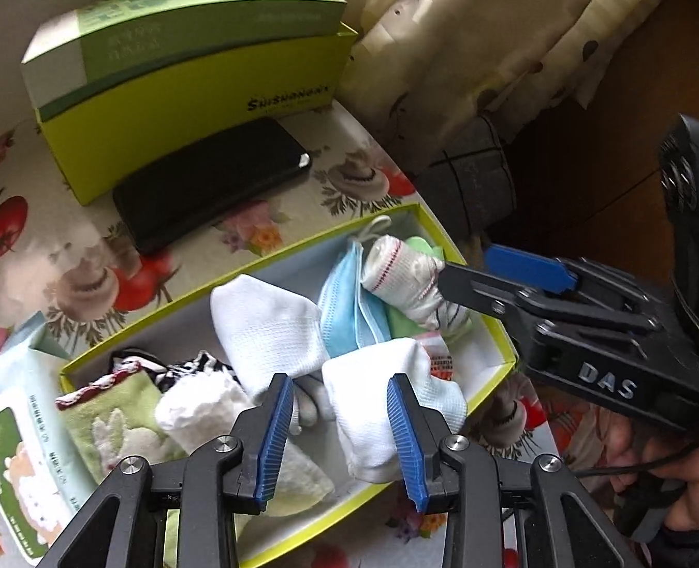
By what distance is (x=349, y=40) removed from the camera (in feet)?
0.77

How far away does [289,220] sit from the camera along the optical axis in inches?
9.63

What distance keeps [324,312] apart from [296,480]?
0.10 meters

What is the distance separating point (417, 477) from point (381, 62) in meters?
0.35

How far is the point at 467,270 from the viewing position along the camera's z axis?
14.2 centimetres

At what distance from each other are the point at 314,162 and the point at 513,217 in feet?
2.25

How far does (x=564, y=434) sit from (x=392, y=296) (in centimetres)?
79.9

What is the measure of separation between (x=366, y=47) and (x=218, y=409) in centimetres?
35.3

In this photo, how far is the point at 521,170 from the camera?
701 millimetres

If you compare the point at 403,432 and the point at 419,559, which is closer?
the point at 403,432

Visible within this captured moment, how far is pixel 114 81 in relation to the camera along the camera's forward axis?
130 mm

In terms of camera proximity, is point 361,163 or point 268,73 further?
point 361,163

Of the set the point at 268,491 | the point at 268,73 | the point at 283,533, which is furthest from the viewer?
the point at 268,73

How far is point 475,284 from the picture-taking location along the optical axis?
0.14m

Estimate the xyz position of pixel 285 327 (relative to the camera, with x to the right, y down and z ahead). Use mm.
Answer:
(-32, 21, 155)

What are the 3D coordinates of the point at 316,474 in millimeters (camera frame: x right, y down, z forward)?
(-17, 105, 153)

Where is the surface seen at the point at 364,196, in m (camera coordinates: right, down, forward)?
(0.014, -0.078, 0.278)

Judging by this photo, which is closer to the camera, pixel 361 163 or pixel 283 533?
pixel 283 533

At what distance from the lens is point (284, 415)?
0.10 m

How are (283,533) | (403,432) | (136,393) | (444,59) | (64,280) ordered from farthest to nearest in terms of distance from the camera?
(444,59) → (64,280) → (283,533) → (136,393) → (403,432)

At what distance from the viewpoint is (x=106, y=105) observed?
0.14 m

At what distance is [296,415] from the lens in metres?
0.14

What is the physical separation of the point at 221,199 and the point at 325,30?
6.78 inches
